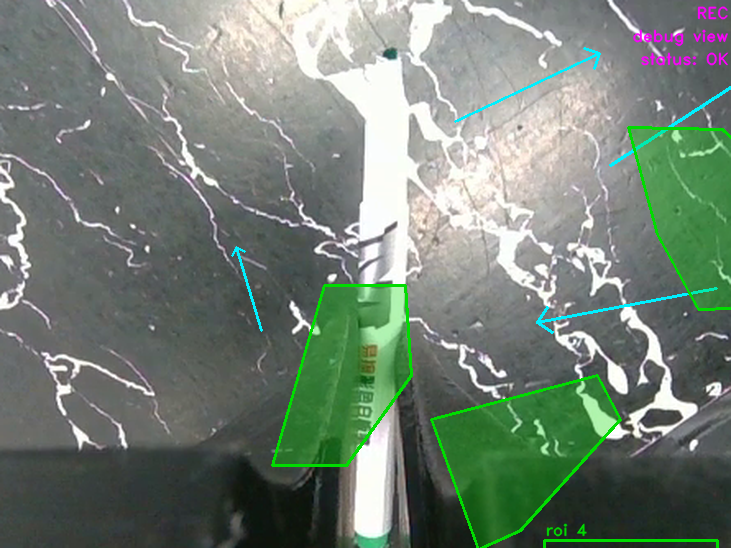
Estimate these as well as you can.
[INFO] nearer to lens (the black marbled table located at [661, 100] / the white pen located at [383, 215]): The white pen.
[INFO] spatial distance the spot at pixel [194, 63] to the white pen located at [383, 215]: 12.1 centimetres.
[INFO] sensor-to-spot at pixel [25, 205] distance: 22.3 centimetres.
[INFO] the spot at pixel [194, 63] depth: 21.3 centimetres.
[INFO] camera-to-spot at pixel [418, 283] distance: 23.8 centimetres.
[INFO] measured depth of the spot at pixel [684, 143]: 23.0 centimetres.
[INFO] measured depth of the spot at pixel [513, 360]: 24.9 centimetres.
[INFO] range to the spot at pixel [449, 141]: 22.5 centimetres.
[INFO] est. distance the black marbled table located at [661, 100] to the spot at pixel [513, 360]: 11.0 centimetres.
